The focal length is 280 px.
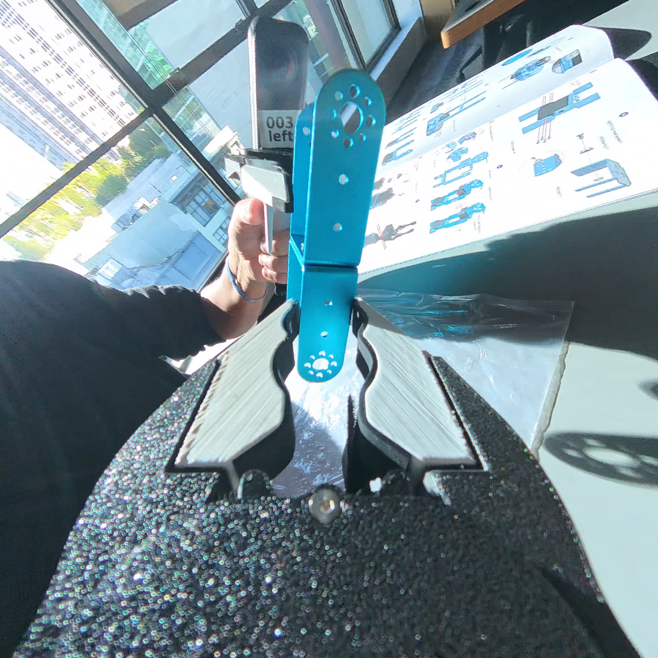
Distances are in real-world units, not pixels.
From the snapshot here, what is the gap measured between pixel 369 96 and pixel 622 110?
29.7 cm

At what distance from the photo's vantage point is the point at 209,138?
187.5cm

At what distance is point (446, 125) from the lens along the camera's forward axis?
0.38 m

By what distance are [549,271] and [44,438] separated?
43.4 cm

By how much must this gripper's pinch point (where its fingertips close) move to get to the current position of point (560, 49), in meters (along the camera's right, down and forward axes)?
(0.273, -0.314, 0.173)

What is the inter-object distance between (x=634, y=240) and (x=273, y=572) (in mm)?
261

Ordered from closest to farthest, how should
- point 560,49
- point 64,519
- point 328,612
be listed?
point 328,612
point 64,519
point 560,49

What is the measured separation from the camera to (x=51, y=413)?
255mm

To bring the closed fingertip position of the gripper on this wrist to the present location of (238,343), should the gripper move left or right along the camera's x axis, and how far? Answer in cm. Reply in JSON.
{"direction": "left", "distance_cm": 3.2}

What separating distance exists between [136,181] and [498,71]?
1868 millimetres

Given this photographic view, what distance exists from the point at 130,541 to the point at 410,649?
49 mm

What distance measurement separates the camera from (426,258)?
0.27 m

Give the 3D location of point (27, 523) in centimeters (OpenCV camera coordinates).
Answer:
(-23.5, 15.1, 21.5)

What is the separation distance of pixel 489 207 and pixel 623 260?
12.0 centimetres

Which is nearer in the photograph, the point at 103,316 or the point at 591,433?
the point at 591,433

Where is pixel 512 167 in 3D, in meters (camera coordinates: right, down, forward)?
(0.182, -0.160, 0.273)

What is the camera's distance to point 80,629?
1.51 inches

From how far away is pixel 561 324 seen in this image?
17.2cm

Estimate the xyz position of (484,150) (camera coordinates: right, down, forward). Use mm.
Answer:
(175, -202, 312)

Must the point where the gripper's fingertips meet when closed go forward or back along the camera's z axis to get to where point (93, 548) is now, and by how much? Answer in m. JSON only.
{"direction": "back", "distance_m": 0.103}

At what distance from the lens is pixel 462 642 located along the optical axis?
0.04 metres

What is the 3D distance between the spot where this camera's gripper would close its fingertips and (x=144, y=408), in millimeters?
299

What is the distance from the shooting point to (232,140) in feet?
6.65

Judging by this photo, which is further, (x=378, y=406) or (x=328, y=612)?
(x=378, y=406)

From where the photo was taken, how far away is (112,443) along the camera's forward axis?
283 mm

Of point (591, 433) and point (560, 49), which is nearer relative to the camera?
point (591, 433)

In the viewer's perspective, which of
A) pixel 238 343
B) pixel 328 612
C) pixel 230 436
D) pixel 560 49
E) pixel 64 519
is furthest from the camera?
pixel 560 49
